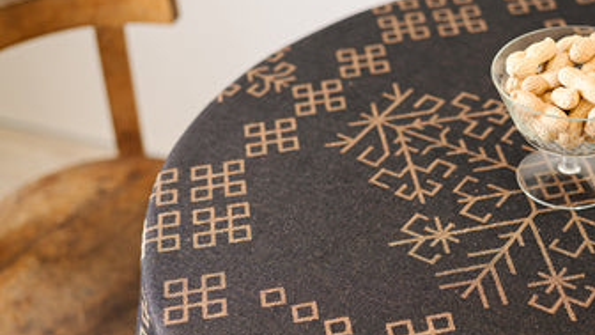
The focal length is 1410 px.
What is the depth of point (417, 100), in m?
1.028
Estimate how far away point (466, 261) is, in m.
0.894
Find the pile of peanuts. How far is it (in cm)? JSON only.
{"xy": [578, 85], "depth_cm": 88.8}
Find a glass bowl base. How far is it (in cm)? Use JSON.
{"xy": [567, 179], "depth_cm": 94.9}
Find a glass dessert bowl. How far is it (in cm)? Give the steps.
Position in the image: (574, 107)
Opposite edges: (560, 208), (587, 27)
Size in pixels = sqrt((587 - 560)**2 + (208 - 27)**2) = 183 px
Real size ~ 11.8 cm
Distance from the camera = focal length * real size / size in pixels = 1410 * 11.8 / 183 = 90.9 cm
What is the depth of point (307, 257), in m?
0.906
